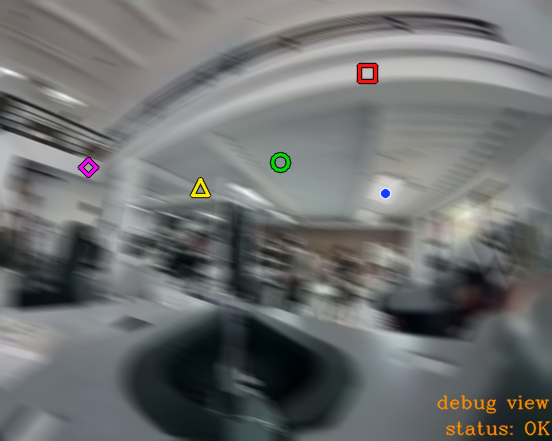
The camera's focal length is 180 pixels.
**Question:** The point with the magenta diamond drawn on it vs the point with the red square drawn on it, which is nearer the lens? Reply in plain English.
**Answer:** When the point with the magenta diamond drawn on it and the point with the red square drawn on it are compared by distance to the camera, the closer is the point with the red square drawn on it.

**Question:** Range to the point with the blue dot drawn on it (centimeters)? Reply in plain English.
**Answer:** The z-distance from the camera to the point with the blue dot drawn on it is 310 cm.

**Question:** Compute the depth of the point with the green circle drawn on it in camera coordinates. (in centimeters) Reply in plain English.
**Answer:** The estimated depth of the point with the green circle drawn on it from the camera is 311 cm.

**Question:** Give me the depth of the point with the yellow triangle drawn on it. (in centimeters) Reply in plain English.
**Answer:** The camera depth at the point with the yellow triangle drawn on it is 450 cm.

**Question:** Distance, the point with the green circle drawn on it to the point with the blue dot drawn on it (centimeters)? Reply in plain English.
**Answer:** Straight-line distance, the point with the green circle drawn on it to the point with the blue dot drawn on it: 194 cm.

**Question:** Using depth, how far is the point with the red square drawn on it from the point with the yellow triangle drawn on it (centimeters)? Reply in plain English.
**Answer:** The distance separating the point with the red square drawn on it and the point with the yellow triangle drawn on it is roughly 435 cm.

